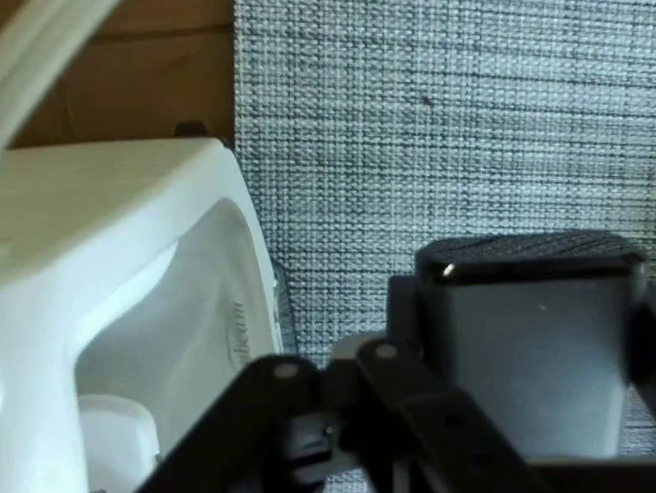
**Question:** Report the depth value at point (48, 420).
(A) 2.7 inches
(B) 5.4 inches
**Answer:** (B)

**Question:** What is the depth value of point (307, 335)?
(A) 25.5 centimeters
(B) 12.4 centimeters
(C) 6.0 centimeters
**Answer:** (A)

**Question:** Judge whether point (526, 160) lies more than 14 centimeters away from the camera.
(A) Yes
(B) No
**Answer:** (A)

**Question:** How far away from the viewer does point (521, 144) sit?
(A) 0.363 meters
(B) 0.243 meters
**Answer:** (B)

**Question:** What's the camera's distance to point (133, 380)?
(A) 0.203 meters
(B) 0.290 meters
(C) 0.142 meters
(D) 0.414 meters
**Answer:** (A)

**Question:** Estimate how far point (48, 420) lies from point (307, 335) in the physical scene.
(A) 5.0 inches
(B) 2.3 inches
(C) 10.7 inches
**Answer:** (A)

